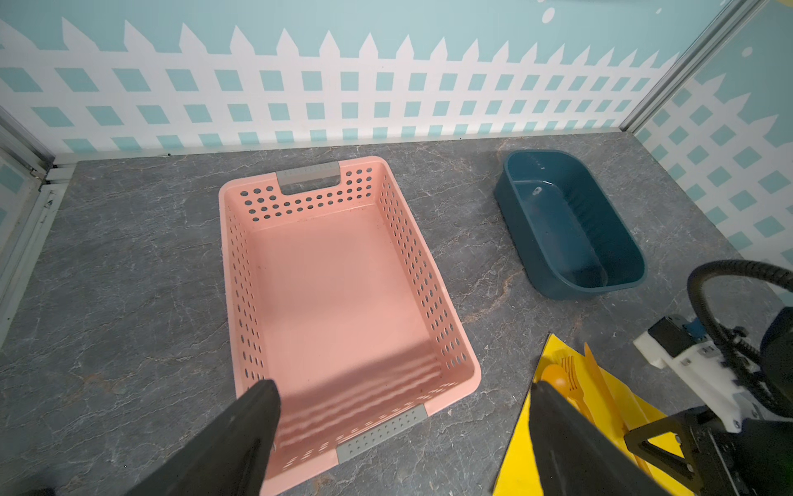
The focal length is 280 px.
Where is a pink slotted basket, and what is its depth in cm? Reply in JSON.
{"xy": [345, 326], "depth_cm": 34.9}
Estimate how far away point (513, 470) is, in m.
0.30
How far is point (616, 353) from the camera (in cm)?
39.3
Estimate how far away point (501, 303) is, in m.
0.40
